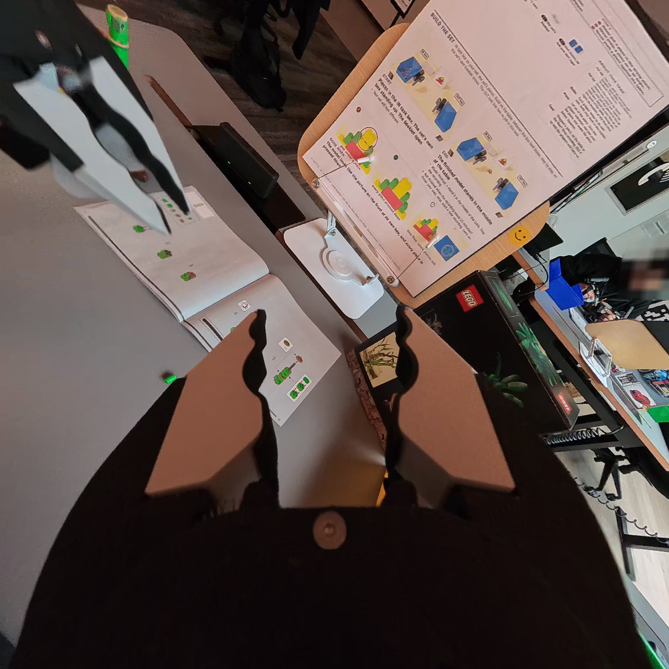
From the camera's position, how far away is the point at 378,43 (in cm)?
37.9

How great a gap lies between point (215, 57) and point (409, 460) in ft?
9.448

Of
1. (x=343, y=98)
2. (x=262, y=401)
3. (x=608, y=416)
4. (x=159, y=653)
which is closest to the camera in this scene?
(x=159, y=653)

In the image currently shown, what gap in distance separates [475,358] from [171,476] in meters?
0.348

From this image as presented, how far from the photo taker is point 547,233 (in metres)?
1.328

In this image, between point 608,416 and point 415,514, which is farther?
point 608,416

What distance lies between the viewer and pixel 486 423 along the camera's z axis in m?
0.075

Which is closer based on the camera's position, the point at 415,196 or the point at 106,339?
the point at 106,339

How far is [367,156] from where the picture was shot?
41.4cm

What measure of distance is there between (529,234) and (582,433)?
2.225 meters

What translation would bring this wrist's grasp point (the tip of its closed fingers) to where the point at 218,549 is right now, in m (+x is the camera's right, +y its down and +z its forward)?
(-0.018, 0.050, -0.105)

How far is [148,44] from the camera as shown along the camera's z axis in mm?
569

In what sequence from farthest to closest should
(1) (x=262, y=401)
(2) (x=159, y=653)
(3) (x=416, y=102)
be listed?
(3) (x=416, y=102), (1) (x=262, y=401), (2) (x=159, y=653)

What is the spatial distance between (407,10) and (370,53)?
291.1 cm

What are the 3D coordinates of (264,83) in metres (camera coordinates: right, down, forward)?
(-0.487, -1.760, 1.967)

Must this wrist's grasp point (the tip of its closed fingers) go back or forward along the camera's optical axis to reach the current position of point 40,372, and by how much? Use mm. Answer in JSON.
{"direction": "forward", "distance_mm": 124}

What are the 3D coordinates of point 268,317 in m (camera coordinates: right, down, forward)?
(-0.106, -0.027, 0.451)

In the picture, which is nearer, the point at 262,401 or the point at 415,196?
the point at 262,401

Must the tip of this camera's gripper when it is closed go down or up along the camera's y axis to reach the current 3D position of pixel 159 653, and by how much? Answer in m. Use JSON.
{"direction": "down", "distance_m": 0.056}

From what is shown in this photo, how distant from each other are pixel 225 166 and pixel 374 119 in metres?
0.311

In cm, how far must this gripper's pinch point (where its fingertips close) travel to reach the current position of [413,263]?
32.7

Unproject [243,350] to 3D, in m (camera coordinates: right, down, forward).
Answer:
(-0.033, 0.006, 0.103)

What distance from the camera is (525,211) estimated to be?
1.224 feet

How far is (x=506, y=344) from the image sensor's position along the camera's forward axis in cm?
31.5

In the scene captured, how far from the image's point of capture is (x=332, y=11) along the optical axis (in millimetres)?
4119

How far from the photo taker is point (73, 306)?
1.032 ft

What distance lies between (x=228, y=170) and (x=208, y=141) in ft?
0.200
